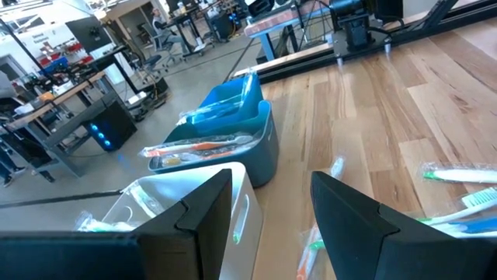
> Is the small rectangular blue plastic bin @ (x=258, y=159) less than 0.58 metres from the gripper's fingertips? Format: JSON
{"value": true}
